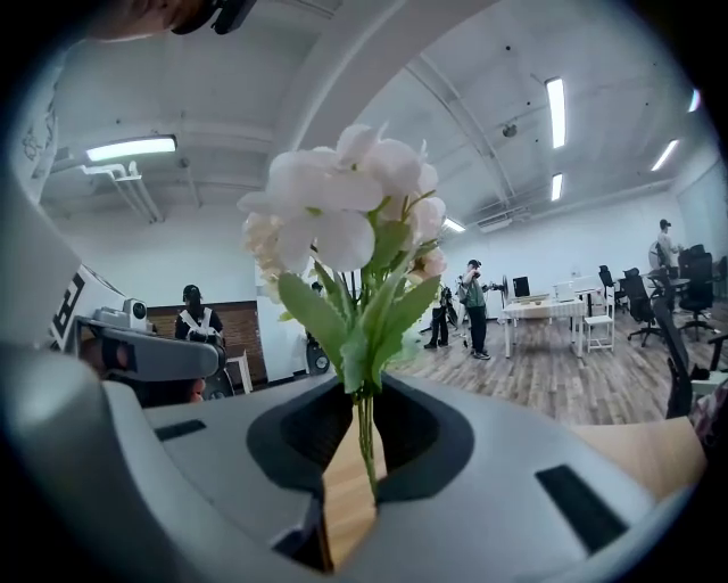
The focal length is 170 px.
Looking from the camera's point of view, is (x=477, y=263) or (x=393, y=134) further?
(x=477, y=263)

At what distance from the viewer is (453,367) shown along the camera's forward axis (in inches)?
91.21

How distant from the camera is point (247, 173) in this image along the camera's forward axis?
1946mm

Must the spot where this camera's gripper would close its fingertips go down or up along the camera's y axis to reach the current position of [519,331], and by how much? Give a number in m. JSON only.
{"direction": "down", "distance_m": 0.870}

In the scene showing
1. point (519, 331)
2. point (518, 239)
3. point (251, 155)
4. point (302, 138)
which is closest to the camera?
point (302, 138)

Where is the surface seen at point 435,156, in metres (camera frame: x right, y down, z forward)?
(1.171, -2.197, 2.311)

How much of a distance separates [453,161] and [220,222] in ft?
13.47

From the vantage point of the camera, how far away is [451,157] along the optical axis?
2.37 meters

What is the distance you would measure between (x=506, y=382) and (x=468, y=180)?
3712 millimetres

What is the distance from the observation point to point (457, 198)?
3647 mm

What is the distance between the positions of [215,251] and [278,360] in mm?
1991

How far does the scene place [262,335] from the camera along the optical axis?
2390 mm

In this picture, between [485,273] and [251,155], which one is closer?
[251,155]

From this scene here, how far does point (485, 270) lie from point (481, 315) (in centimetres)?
299.7

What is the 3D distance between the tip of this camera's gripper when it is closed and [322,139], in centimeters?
115.7

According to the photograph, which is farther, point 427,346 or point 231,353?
point 427,346

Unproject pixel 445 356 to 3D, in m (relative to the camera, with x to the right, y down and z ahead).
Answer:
(1.443, 1.202, 2.784)

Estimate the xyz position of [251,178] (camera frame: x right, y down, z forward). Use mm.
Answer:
(-1699, -1684, 2064)

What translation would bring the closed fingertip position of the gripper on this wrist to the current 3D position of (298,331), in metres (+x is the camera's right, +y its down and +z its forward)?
(-1.107, 0.669, 2.667)

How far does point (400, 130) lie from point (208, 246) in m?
3.27

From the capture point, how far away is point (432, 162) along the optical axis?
244.7 centimetres

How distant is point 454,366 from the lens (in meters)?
2.33

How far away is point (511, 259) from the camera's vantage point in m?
3.93

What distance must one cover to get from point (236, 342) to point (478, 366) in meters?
3.66

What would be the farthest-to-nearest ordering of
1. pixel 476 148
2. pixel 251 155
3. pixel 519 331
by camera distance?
pixel 519 331 → pixel 476 148 → pixel 251 155

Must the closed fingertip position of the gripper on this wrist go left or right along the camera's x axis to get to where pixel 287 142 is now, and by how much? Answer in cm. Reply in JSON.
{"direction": "left", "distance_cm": 63.1}

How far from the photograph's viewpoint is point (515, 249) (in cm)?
378.9
